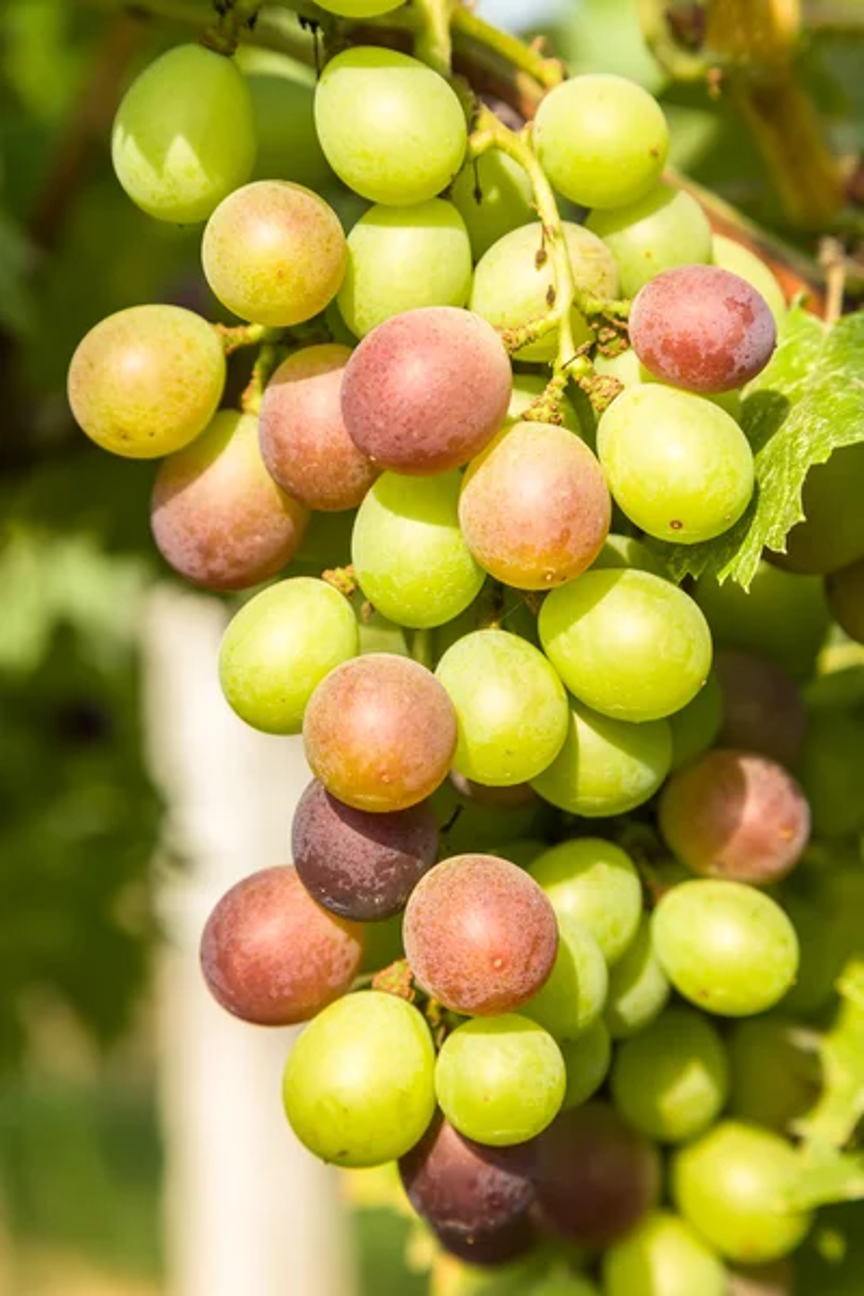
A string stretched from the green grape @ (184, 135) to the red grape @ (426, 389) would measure 5 cm.
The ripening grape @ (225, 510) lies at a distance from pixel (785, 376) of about 7 cm.
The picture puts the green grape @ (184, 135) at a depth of 27 cm.
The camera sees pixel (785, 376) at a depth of 28 cm.
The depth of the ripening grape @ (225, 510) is 27 cm.
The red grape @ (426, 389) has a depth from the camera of 25 cm.
